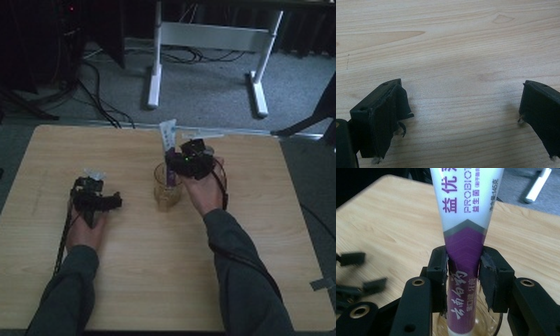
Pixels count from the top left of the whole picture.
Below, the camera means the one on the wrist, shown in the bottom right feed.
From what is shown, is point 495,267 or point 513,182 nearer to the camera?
point 495,267

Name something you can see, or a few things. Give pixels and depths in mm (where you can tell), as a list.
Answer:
- tube (464, 248): 87 mm
- glass (491, 322)

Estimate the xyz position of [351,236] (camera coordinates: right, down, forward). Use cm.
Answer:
(-21.6, -3.5, 33.9)

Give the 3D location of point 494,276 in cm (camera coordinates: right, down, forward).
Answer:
(2.3, 1.2, 7.6)

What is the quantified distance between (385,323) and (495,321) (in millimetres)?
174

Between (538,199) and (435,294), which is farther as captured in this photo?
(538,199)

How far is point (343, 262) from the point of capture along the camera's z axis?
25.7 centimetres

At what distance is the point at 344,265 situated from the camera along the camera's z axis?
260 mm

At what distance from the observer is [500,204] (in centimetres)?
33.2

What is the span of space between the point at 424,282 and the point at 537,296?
0.161ft

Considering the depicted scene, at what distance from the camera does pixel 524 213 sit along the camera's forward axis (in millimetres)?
307

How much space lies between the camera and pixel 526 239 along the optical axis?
270mm

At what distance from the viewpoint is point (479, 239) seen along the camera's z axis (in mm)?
86

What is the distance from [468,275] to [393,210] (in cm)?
33.5

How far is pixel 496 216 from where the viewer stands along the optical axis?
12.32 inches

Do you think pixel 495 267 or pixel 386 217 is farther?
pixel 386 217

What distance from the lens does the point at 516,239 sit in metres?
0.274

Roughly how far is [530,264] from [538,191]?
123.6cm
